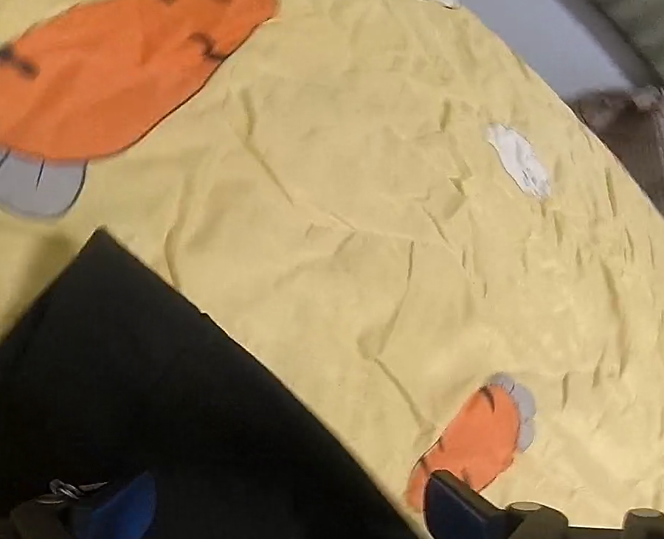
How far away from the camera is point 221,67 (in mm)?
261

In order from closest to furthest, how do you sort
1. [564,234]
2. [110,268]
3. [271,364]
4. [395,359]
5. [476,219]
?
[110,268] → [271,364] → [395,359] → [476,219] → [564,234]

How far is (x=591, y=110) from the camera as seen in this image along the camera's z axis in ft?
3.480

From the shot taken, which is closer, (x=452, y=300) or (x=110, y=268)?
(x=110, y=268)

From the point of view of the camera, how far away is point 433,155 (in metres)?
0.326

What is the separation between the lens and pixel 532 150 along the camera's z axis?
0.403 m

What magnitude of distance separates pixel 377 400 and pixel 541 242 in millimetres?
190

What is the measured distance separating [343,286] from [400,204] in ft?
0.220

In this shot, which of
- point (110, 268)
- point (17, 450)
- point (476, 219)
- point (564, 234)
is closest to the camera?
point (17, 450)

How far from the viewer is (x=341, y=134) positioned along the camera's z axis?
0.289m

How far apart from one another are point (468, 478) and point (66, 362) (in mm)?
189

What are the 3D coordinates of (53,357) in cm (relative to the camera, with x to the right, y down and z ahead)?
(-9.2, 2.7, 16.5)

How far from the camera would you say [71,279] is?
175 mm

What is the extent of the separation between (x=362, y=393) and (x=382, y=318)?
39 mm

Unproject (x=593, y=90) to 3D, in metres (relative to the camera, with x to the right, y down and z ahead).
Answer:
(0.585, -0.417, 1.094)

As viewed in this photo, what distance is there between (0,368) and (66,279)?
0.038 metres

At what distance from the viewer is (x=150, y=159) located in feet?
0.721

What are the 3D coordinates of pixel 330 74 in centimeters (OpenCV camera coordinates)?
(0.0, -11.2, 30.3)

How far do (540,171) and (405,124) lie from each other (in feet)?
0.446

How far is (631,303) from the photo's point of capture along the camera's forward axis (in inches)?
16.06

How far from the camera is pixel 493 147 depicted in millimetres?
371

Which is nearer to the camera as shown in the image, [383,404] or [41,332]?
[41,332]
